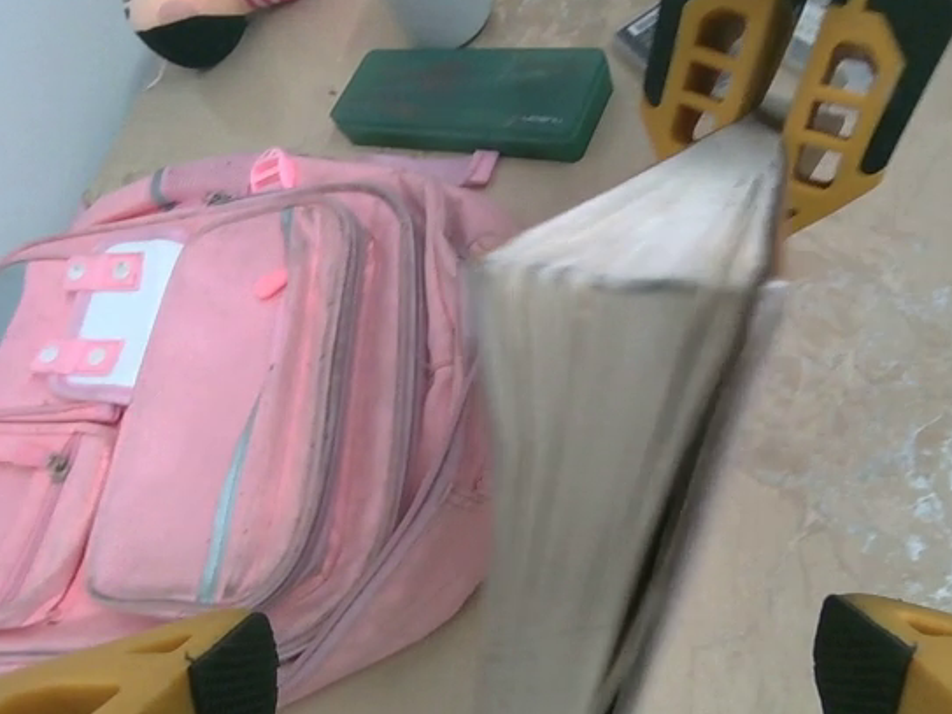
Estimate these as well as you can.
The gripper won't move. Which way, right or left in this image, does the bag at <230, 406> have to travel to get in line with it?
Right.
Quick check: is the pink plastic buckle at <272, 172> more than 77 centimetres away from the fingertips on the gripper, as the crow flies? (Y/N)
N.
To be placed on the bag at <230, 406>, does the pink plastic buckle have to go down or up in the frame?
Down.
